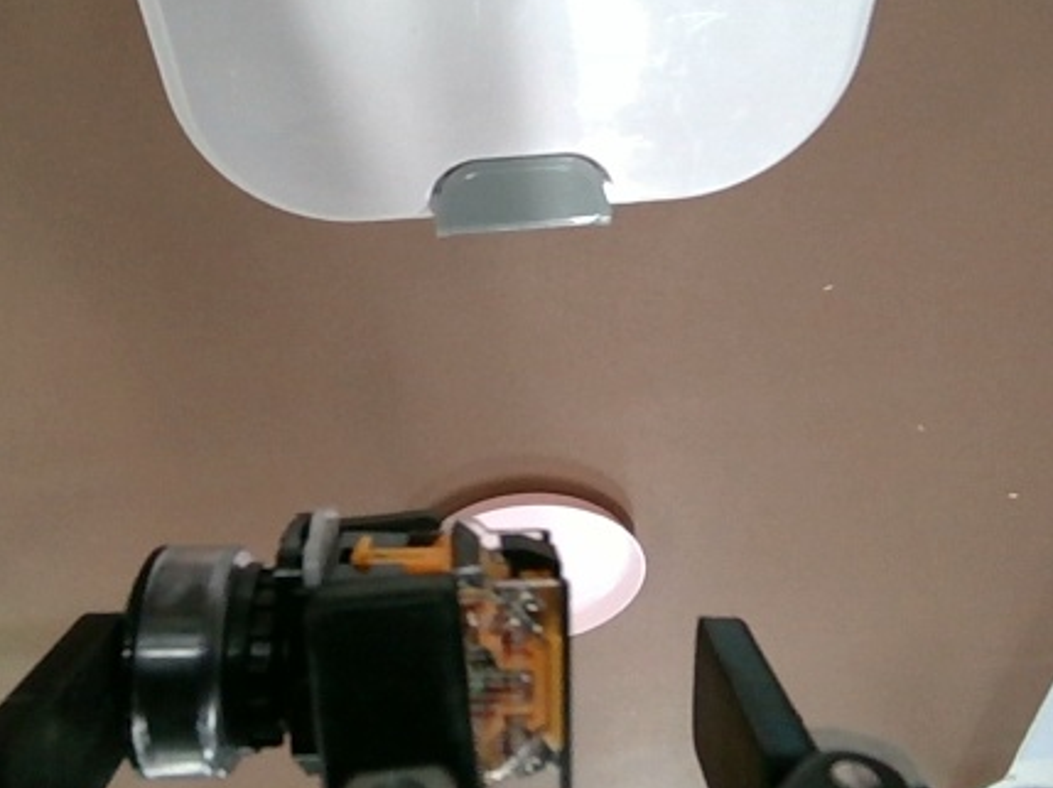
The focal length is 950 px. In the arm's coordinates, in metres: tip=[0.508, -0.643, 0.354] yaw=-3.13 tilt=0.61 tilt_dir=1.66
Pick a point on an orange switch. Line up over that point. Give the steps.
Orange switch: at (521, 654)
Going straight down, the gripper lands at: (405, 108)
Error right in the picture ≈ 0.018 m
Error up in the picture ≈ 0.009 m (measured parallel to the ground, though from here the point appears below the landing spot)
Picture right, in the arm's axes = (cos(yaw), sin(yaw)) = (cos(-3.13), sin(-3.13)) = (-1.000, -0.012)
Picture up, in the arm's axes = (-sin(yaw), cos(yaw)) = (0.012, -1.000)
Move = error right × picture right + error up × picture up = 0.018 × (-1.000, -0.012) + 0.009 × (0.012, -1.000) = (-0.018, -0.009) m
Target = tip + move = (0.508, -0.643) + (-0.018, -0.009) = (0.490, -0.652) m
Length of the move = √((-0.018)² + (-0.009)²) = 0.02012 m
Lined up before the move (within 0.02 m)? 0.02012 ≥ 0.02, so no
